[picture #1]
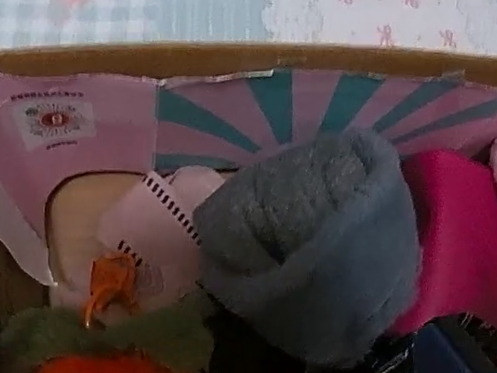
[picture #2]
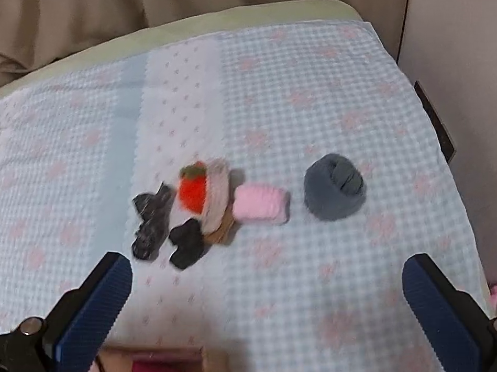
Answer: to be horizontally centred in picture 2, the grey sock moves left.
